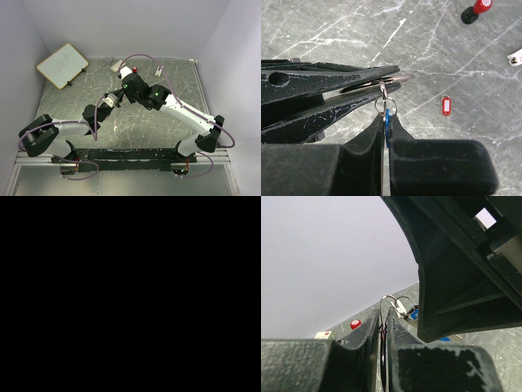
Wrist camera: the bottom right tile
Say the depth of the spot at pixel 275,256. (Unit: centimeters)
48.0 cm

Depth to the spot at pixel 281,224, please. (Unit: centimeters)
46.6 cm

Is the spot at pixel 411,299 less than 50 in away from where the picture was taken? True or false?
true

